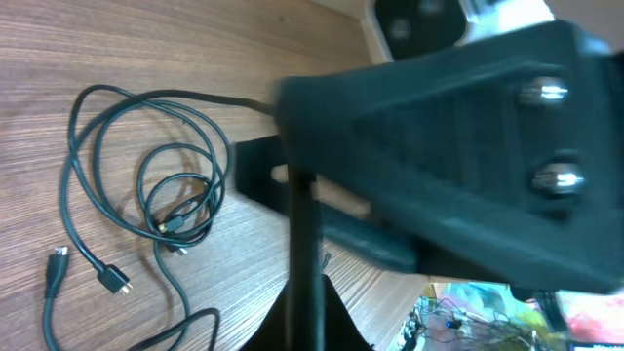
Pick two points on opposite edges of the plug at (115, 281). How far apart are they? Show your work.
True size ≈ 3.4 cm
Edge pixels: (104, 270), (127, 293)
Size in pixels = √((127 − 104)² + (293 − 270)²) = 33 px
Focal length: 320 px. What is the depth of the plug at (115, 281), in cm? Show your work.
Depth = focal length × true size ÷ size in pixels = 320 × 3.4 ÷ 33 = 33.0 cm
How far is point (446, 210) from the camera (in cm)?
6.6
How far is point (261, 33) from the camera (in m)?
0.567
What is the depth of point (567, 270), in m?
0.068
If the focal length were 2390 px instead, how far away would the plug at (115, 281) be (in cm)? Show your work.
Depth = focal length × true size ÷ size in pixels = 2390 × 3.4 ÷ 33 = 246.2 cm
